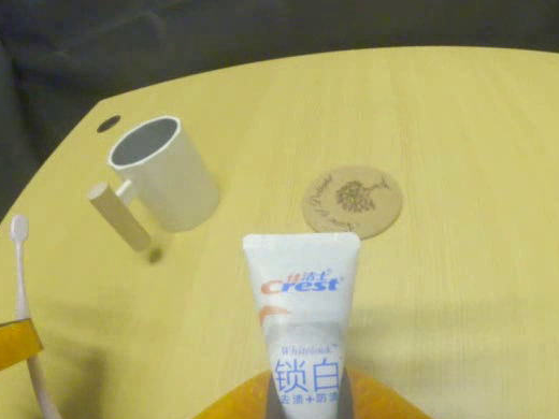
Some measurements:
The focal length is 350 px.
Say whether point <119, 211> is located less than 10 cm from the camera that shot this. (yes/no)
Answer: no
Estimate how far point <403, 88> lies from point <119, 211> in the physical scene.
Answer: approx. 40.7 cm
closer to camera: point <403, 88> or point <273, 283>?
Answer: point <273, 283>
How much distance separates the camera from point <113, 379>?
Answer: approx. 24.7 cm
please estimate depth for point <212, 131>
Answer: approx. 48.4 cm
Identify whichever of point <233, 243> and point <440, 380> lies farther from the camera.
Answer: point <233, 243>
